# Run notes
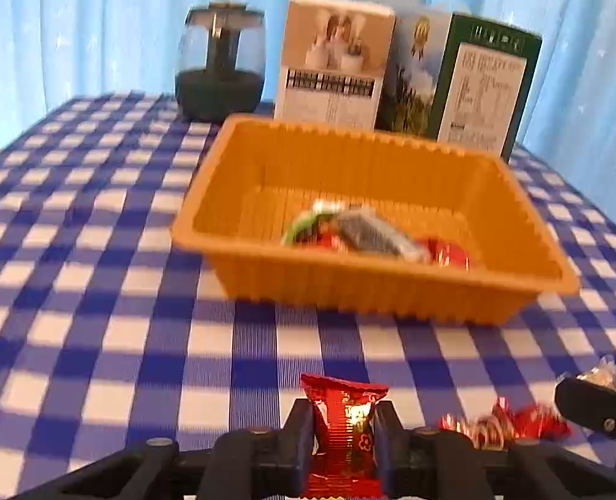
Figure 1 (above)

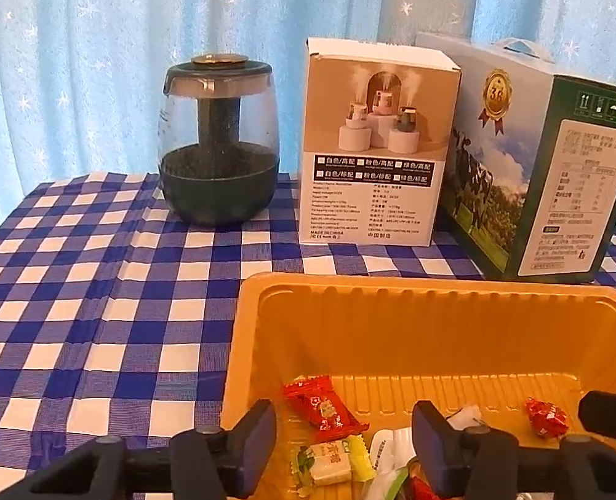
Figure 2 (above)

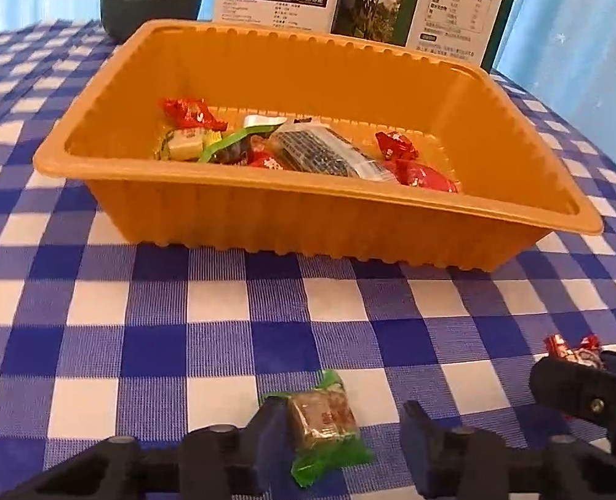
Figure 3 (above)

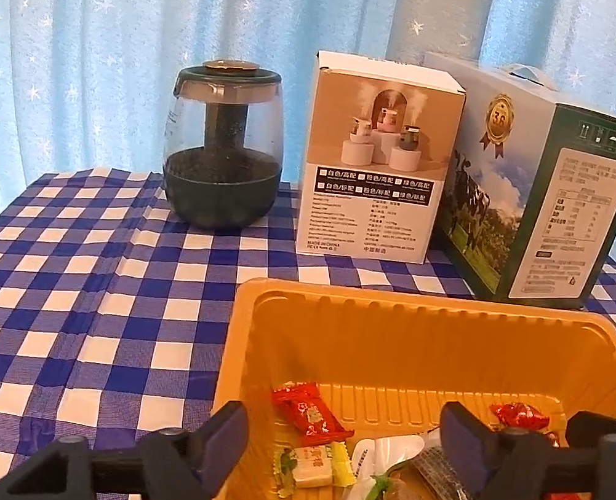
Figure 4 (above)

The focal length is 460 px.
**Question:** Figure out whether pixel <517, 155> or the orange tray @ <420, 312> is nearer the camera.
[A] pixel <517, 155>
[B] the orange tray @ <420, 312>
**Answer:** [B]

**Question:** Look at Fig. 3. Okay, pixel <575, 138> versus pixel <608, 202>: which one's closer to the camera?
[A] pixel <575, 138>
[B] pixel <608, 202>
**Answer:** [B]

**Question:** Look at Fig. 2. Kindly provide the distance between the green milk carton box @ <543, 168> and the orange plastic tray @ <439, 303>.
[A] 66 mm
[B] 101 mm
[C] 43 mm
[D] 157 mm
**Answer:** [D]

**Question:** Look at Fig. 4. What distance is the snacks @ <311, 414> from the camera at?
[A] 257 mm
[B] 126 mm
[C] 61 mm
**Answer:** [A]

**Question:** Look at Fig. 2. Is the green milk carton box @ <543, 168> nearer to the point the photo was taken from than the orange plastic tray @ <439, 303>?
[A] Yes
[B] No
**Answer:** [B]

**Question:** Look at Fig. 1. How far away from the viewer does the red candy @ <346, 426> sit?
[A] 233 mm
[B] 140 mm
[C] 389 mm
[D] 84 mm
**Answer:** [B]

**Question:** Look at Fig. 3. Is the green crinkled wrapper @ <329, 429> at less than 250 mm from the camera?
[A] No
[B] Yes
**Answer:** [B]

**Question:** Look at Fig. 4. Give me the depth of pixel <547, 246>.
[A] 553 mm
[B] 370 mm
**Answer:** [B]

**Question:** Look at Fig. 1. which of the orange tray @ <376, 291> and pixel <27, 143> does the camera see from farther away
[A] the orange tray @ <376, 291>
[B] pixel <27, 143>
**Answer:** [B]

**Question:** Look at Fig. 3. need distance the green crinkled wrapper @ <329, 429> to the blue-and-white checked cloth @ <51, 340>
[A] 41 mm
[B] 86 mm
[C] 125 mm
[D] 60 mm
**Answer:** [C]

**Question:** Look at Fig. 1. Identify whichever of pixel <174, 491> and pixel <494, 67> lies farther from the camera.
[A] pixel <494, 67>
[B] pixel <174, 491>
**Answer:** [A]

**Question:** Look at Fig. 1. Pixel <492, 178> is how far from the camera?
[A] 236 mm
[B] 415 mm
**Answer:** [B]

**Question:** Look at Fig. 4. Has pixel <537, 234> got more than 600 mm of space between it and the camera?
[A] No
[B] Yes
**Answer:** [A]

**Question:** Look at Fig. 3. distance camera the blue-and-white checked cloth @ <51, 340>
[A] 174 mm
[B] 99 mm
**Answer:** [A]

